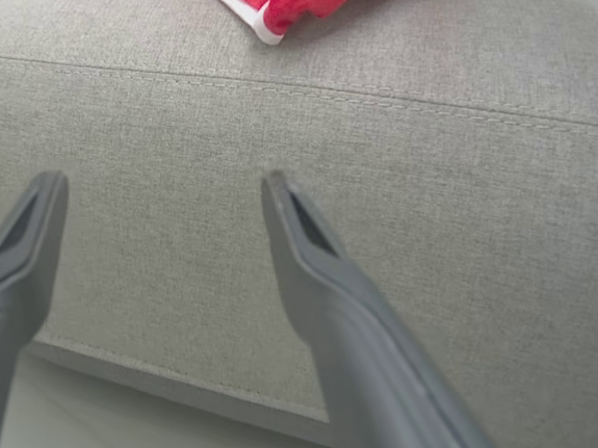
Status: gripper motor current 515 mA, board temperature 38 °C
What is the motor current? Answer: 515 mA
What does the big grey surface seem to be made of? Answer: Woven fabric
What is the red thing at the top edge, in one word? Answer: Cloth
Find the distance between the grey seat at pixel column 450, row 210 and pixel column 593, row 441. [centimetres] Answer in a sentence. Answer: My estimate is 15.8 centimeters.
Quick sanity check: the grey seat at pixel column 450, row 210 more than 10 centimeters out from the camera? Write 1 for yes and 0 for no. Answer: 1
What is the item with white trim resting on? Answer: The grey upholstered seat
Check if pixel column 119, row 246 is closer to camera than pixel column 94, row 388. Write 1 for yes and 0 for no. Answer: 1
